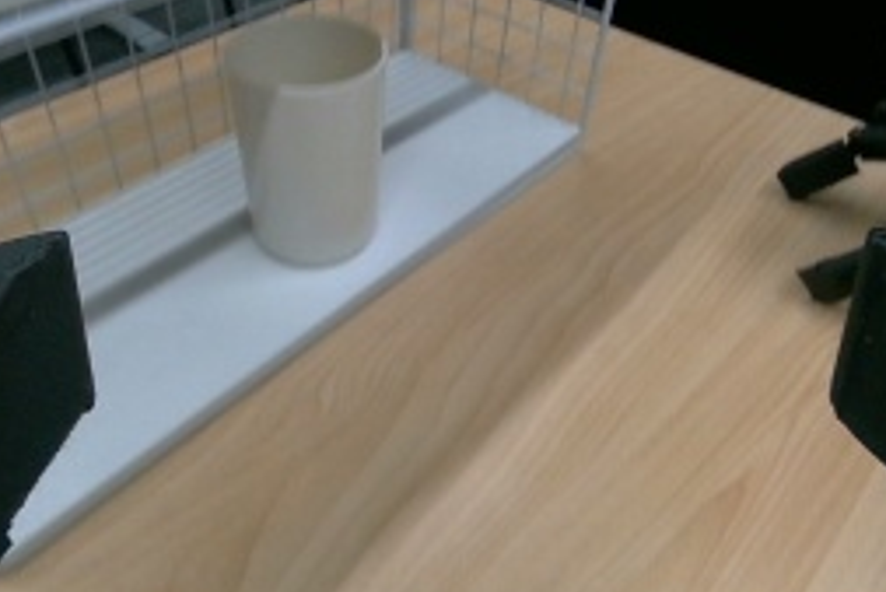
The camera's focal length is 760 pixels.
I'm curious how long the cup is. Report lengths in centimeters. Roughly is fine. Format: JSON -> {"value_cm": 12}
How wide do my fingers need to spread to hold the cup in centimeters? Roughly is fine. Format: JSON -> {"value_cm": 6}
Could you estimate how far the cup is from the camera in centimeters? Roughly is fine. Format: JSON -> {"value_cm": 32}
